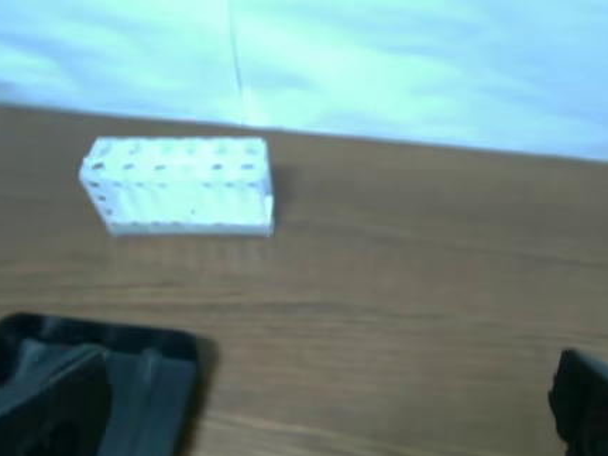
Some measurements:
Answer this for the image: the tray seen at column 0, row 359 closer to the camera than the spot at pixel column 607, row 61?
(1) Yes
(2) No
1
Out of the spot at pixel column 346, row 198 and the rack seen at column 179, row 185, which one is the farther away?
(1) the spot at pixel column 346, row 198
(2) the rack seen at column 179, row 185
1
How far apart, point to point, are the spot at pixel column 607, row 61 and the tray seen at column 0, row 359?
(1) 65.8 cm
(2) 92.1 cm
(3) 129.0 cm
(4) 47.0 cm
1
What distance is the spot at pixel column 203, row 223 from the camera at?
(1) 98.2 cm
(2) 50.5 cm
2
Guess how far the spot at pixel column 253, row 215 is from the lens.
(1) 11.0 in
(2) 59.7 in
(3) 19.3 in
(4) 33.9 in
3
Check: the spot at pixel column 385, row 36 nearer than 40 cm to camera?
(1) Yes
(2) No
2
